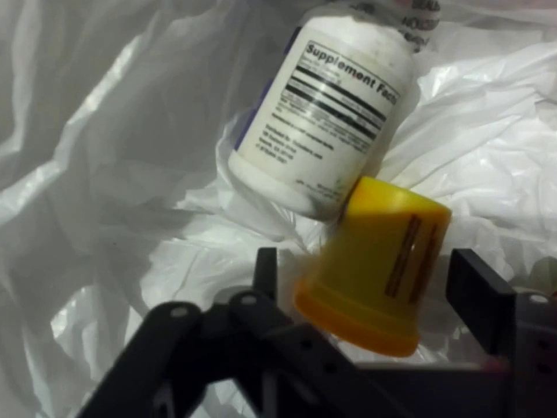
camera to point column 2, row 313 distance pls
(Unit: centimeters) Around 13.8 cm.
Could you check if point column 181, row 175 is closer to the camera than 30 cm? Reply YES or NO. YES
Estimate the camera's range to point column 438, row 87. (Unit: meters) Point column 438, row 87 sits about 0.168 m away.
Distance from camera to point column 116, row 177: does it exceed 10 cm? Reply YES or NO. YES
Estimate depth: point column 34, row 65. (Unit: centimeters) Depth: 10.4 cm.
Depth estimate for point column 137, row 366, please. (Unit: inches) It's 3.7 in away.
